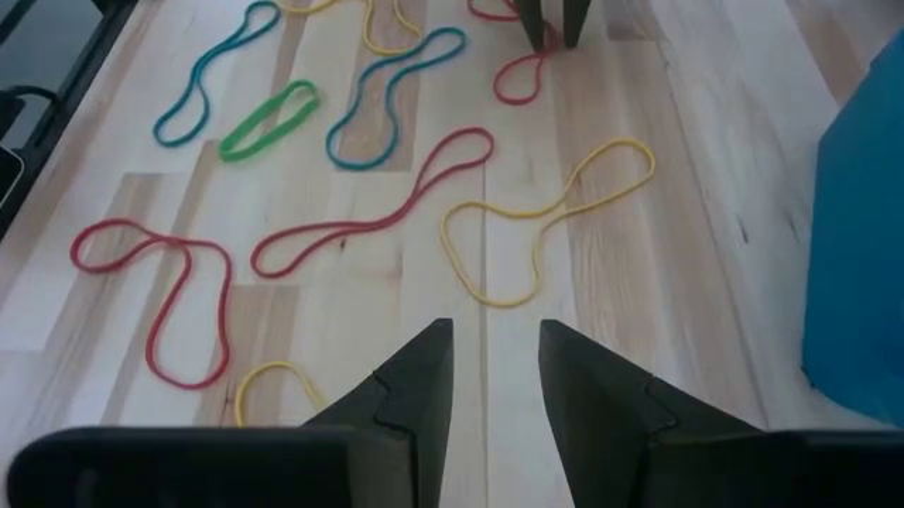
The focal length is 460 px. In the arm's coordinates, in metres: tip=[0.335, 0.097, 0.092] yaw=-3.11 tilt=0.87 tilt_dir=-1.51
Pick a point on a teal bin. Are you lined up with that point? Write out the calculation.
Teal bin: pixel (855, 284)
Spot straight below the gripper: (483, 417)
Gap right in the image ~ 0.150 m
Gap up in the image ~ 0.043 m
Image right, in the arm's axes = (cos(yaw), sin(yaw)) = (cos(-3.11), sin(-3.11)) = (-1.000, -0.032)
Image up, in the arm's axes = (-sin(yaw), cos(yaw)) = (0.032, -1.000)
Move = gap right * image right + gap up * image up = 0.150 * (-1.000, -0.032) + 0.043 * (0.032, -1.000) = (-0.149, -0.048) m
Target = tip + move = (0.335, 0.097) + (-0.149, -0.048) = (0.186, 0.049) m
Length of the move = sqrt((-0.149)**2 + (-0.048)**2) = 0.157 m
Lined up (within 0.02 m)? 0.157 >= 0.02, so no
